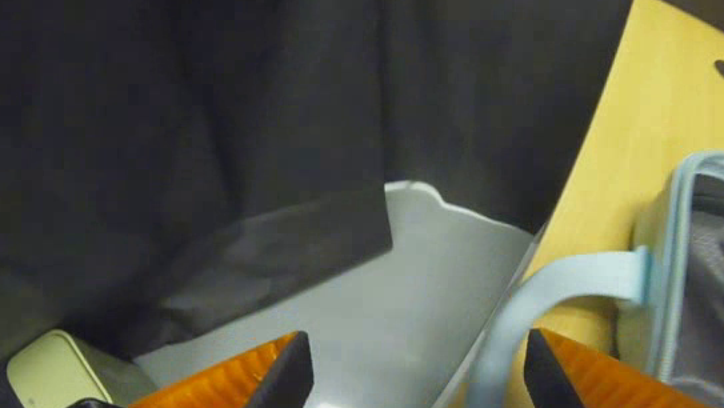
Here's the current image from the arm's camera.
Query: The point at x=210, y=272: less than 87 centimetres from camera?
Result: Yes.
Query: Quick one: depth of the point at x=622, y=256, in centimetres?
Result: Its depth is about 15.2 centimetres.
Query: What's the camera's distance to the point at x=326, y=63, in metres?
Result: 0.503 metres or so.
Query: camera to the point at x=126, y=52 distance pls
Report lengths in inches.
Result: About 13.1 inches from the camera.
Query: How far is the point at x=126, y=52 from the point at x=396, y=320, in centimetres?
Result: I'd say 65.7 centimetres.
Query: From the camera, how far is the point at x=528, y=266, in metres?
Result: About 0.191 metres from the camera.
